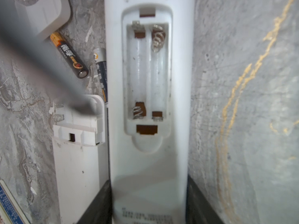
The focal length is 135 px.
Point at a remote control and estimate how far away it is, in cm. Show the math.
Location: (148, 89)
Opposite edges: (107, 105), (189, 105)
Size in the image = 189 − 107 = 82 px
Real size ≈ 4.6 cm
Depth = focal length × real size / size in the image = 135 × 4.6 / 82 = 7.6 cm
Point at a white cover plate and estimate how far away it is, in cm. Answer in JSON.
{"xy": [47, 8], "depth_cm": 12.3}
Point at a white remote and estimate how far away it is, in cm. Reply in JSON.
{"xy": [149, 151], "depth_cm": 7.7}
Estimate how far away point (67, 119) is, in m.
0.123
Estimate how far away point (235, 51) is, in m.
0.076
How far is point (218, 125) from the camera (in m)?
0.084
